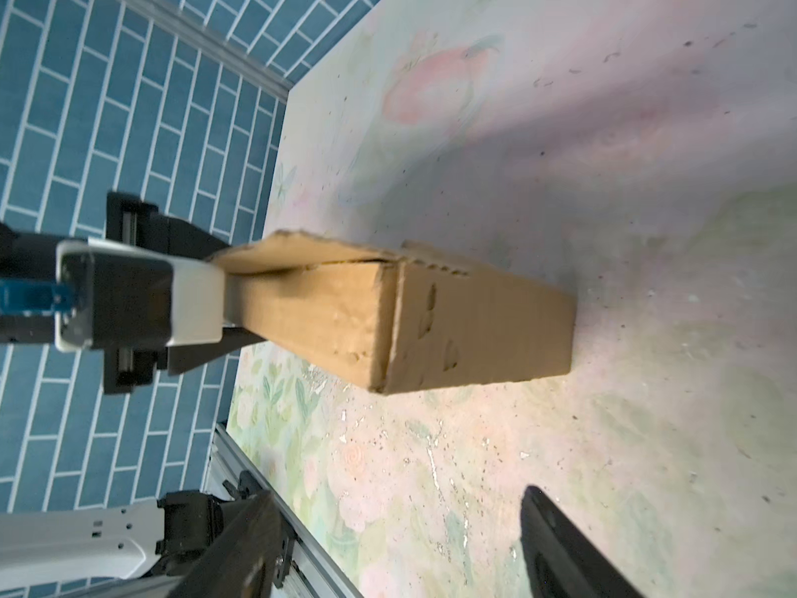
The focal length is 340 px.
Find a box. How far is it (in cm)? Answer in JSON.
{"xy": [413, 318], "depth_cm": 13.1}
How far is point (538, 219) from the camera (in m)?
0.263
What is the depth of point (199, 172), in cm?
70.3
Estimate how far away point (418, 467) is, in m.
0.312
